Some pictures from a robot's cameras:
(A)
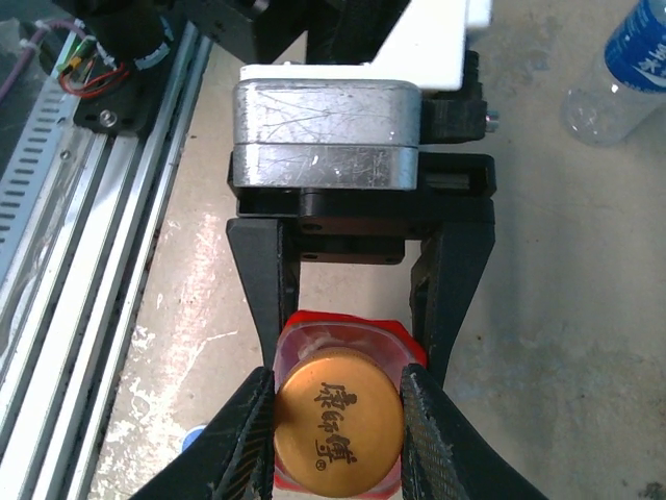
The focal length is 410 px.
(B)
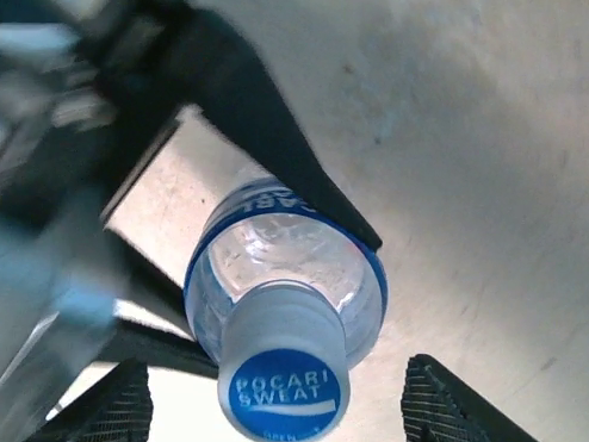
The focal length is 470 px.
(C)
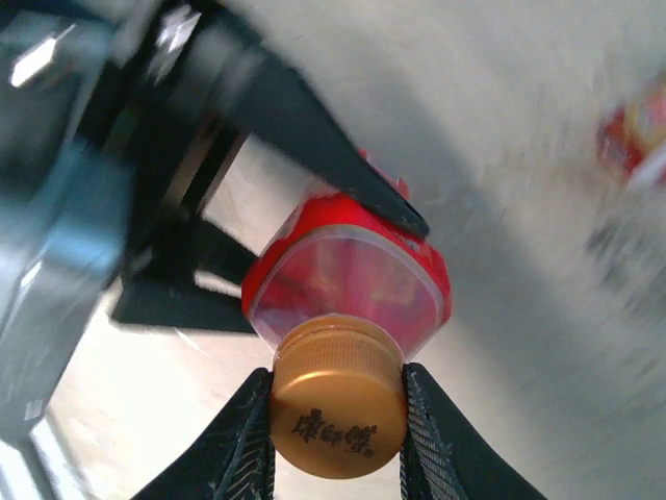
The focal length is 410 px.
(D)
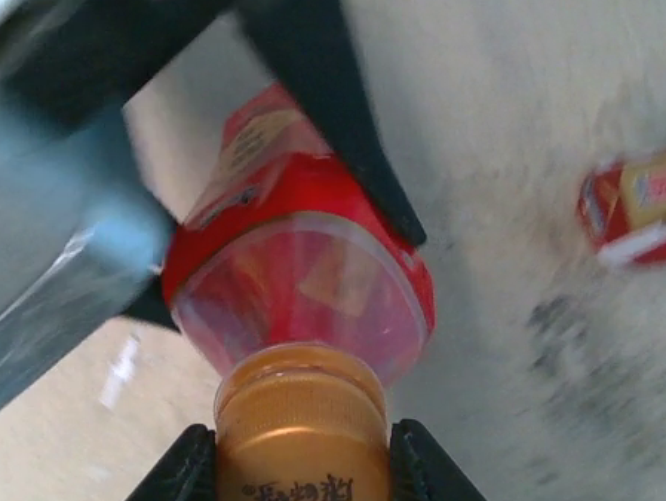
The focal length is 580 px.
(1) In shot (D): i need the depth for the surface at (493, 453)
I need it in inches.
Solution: 12.9 inches
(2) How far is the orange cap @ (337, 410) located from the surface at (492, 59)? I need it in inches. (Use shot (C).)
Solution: 13.4 inches
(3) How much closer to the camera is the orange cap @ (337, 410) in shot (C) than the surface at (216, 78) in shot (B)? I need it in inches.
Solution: 1.2 inches
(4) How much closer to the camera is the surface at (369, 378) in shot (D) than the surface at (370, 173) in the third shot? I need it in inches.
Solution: 0.9 inches
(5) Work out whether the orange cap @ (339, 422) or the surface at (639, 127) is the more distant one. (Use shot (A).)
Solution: the surface at (639, 127)
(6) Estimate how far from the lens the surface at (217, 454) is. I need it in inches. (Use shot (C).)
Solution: 2.5 inches
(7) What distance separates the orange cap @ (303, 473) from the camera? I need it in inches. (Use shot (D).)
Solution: 3.3 inches
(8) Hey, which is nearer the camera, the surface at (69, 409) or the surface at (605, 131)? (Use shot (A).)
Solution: the surface at (69, 409)
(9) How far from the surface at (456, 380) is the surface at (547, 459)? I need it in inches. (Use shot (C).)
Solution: 2.9 inches
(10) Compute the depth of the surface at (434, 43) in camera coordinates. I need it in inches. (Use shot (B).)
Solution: 11.0 inches
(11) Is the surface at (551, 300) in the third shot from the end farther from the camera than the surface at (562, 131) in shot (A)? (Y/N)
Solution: N
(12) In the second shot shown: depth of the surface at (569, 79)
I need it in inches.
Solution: 10.8 inches
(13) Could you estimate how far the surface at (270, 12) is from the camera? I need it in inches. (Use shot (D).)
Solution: 3.9 inches
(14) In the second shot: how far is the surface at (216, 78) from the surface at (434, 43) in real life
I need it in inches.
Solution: 8.4 inches
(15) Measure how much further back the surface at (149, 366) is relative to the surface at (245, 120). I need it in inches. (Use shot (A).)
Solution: 8.5 inches
